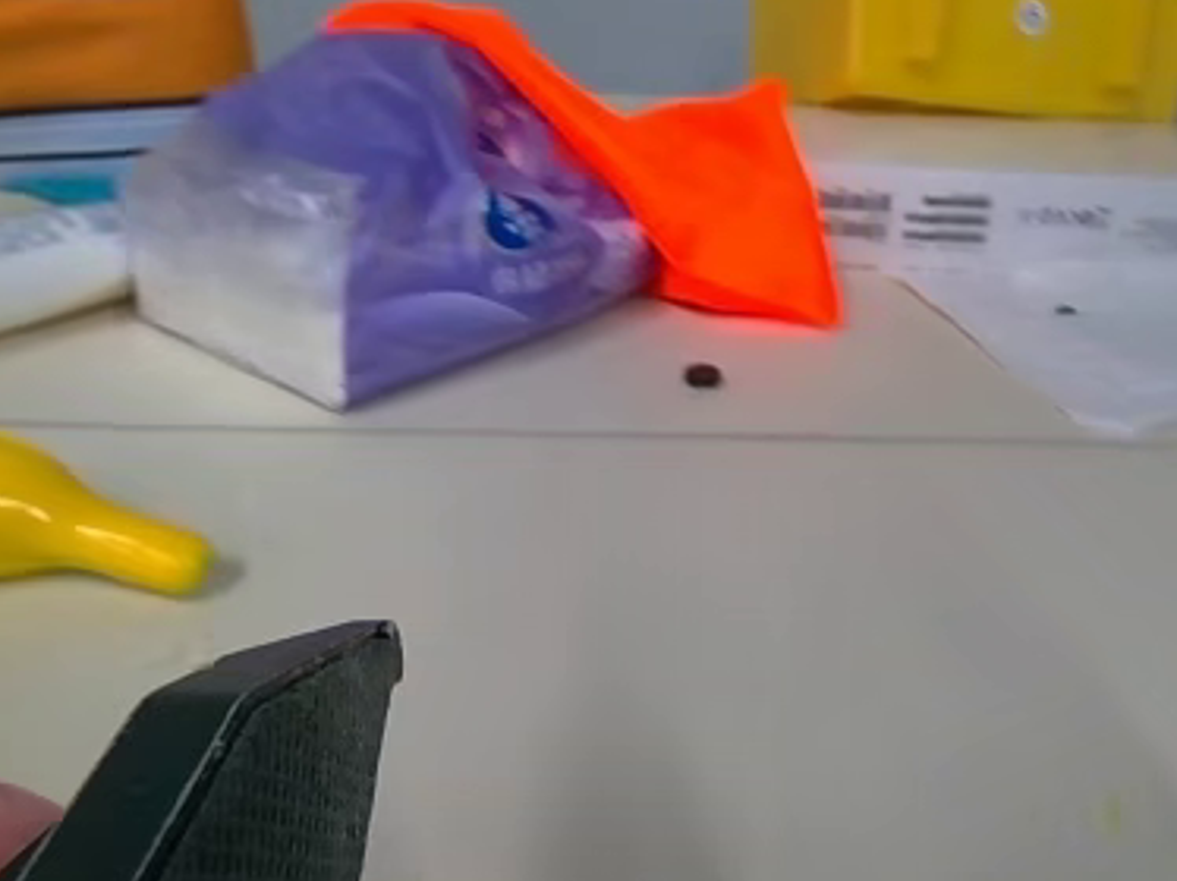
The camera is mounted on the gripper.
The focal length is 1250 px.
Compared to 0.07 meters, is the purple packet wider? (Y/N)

Y

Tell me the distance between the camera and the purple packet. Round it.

0.31 meters

